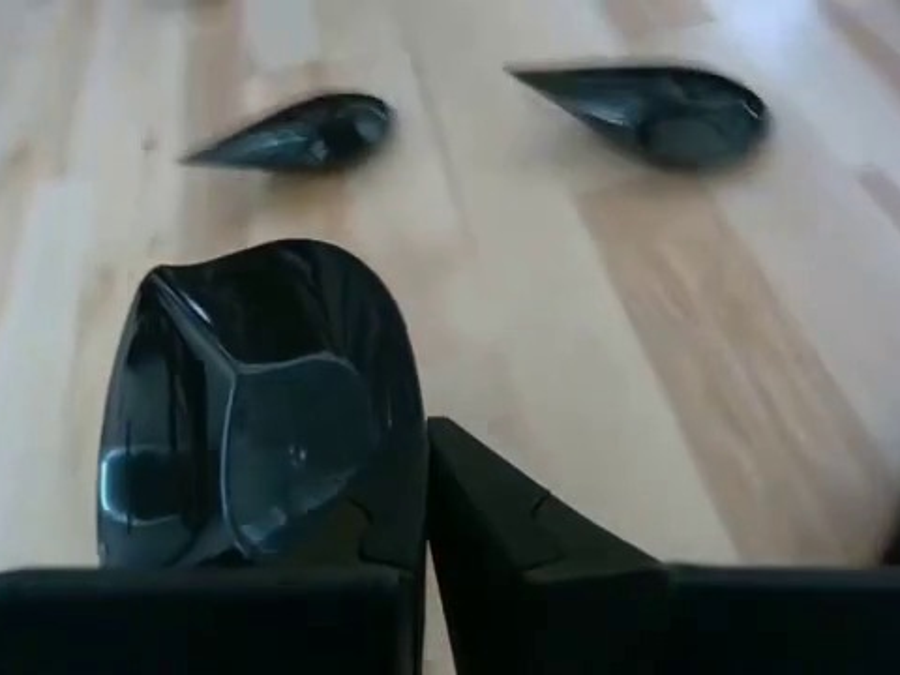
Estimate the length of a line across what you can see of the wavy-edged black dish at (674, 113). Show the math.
Physical size ≈ 3.7 cm
Edges: (637, 156), (640, 66)
Size in pixels = √((640 - 637)² + (156 - 66)²) = 90 px
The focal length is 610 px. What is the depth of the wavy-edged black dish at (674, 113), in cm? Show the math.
Distance from the camera = focal length × physical size / size in pixels = 610 × 3.7 / 90 = 25.1 cm
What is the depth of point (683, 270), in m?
0.21
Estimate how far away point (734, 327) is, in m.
0.20
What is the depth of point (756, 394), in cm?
18.6
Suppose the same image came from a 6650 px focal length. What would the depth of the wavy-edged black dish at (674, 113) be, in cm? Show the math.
Distance from the camera = focal length × physical size / size in pixels = 6650 × 3.7 / 90 = 273.4 cm
